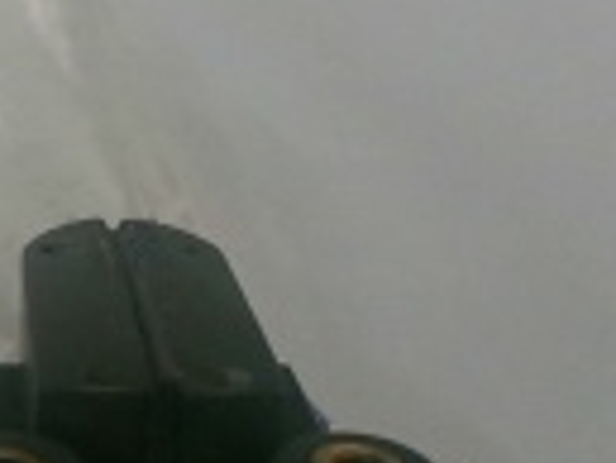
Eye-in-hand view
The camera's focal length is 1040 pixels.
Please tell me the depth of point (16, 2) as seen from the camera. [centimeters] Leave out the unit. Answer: 17.5
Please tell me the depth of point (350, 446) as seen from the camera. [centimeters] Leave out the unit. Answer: 8.0
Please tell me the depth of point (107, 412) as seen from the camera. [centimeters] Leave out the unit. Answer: 8.0
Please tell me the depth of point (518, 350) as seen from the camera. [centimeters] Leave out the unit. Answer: 15.9
